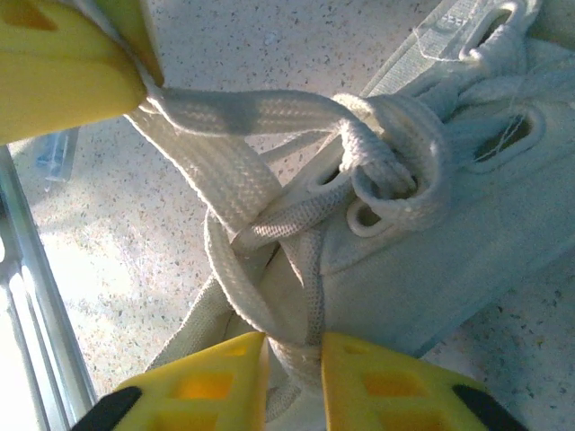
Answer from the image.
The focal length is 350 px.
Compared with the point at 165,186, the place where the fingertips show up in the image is lower.
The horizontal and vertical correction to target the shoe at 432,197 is 31 mm right and 41 mm up.
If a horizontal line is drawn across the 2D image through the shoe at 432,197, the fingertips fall below it.
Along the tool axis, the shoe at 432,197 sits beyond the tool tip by 5 mm.
